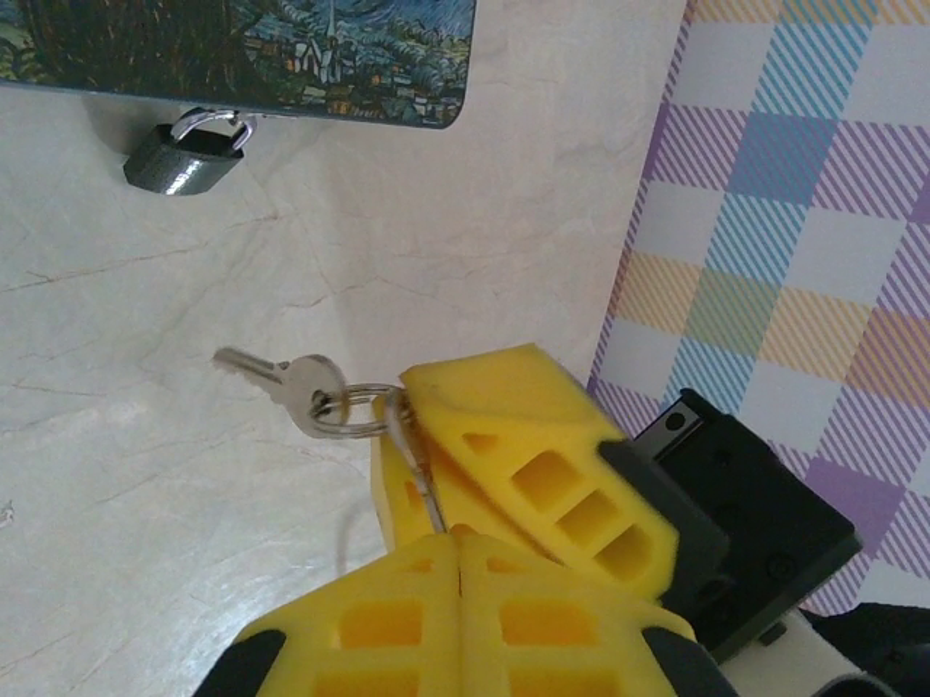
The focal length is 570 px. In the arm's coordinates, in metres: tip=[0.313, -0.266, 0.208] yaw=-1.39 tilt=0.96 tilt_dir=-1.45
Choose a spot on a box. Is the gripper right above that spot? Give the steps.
Box: pixel (246, 51)
Spot straight below the gripper: left of the image
Offset right in the image ≈ 0.056 m
Offset up in the image ≈ 0.073 m
Image right, in the arm's axes = (cos(yaw), sin(yaw)) = (cos(-1.39), sin(-1.39)) = (0.180, -0.984)
Image up, in the arm's axes = (-sin(yaw), cos(yaw)) = (0.984, 0.180)
Move = offset right · image right + offset up · image up = 0.056 · (0.180, -0.984) + 0.073 · (0.984, 0.180) = (0.082, -0.042) m
Goal = tip + move = (0.313, -0.266) + (0.082, -0.042) = (0.395, -0.308) m
Distance to move = √(0.082² + (-0.042)²) = 0.092 m
Lined up (within 0.02 m)? 0.092 ≥ 0.02, so no
